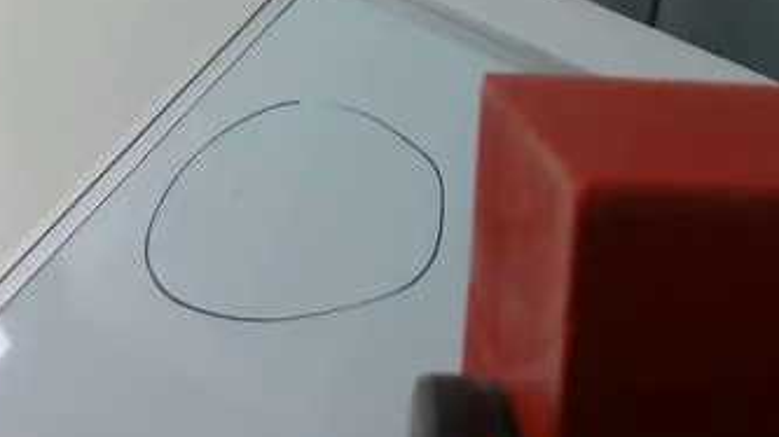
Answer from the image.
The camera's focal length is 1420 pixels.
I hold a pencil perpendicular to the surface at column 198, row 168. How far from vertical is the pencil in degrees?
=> 1
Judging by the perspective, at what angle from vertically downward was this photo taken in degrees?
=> 36
